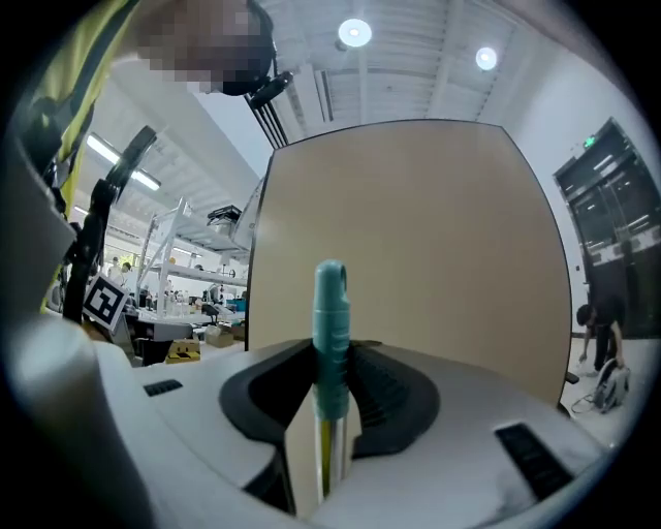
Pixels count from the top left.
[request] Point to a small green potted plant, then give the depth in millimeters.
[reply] Small green potted plant not visible.
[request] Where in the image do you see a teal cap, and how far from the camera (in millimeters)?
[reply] 332,309, 91 millimetres
